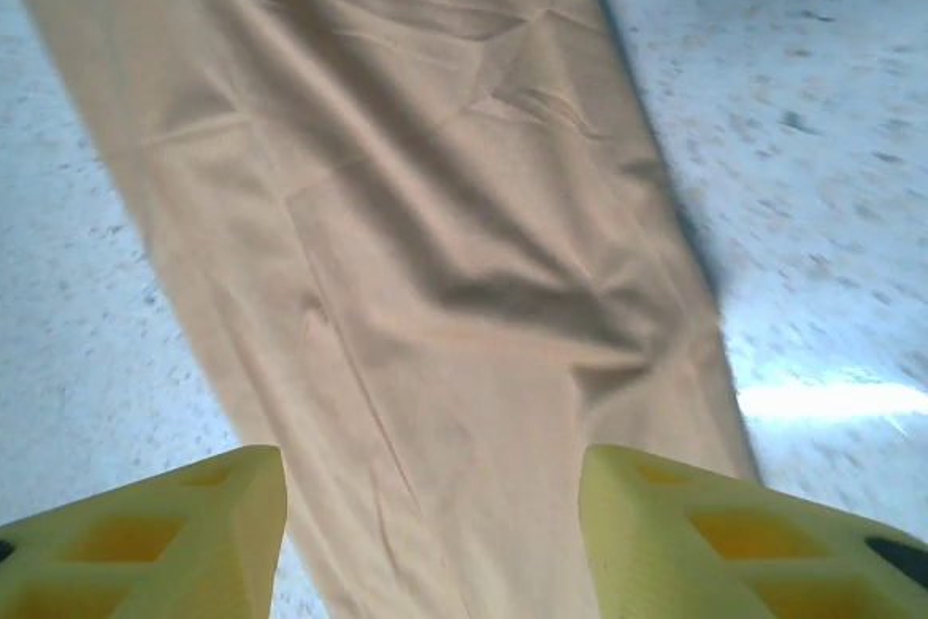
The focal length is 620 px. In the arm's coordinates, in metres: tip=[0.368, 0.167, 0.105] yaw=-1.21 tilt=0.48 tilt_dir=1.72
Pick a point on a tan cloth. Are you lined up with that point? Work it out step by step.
Tan cloth: at (345, 75)
Spot straight below the gripper: (587, 254)
Error right in the picture ≈ -0.079 m
Error up in the picture ≈ 0.046 m
Picture right, in the arm's axes = (cos(yaw), sin(yaw)) = (cos(-1.21), sin(-1.21)) = (0.353, -0.936)
Picture up, in the arm's axes = (-sin(yaw), cos(yaw)) = (0.936, 0.353)
Move = error right * picture right + error up * picture up = -0.079 * (0.353, -0.936) + 0.046 * (0.936, 0.353) = (0.015, 0.090) m
New position = tip + move = (0.368, 0.167) + (0.015, 0.090) = (0.383, 0.257) m
Length of the move = sqrt(0.015^2 + 0.090^2) = 0.091 m
Lined up (within 0.02 m)? 0.091 >= 0.02, so no
